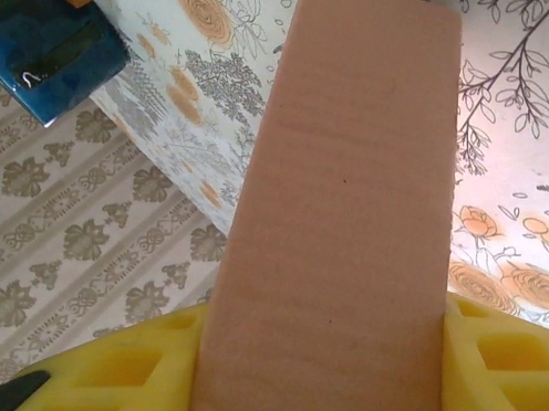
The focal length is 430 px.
With the paper box located at column 349, row 210 as the destination, does the blue cup located at column 50, row 55 travel closer to the camera or farther from the camera?
[a] closer
[b] farther
a
With the gripper not moving, is it right or left that the blue cup located at column 50, row 55 must go in the image to align with it?
[a] right
[b] left
a
I need the paper box located at column 349, row 210 at the blue cup located at column 50, row 55. Do I move it left or right in the picture?
[a] left
[b] right
a
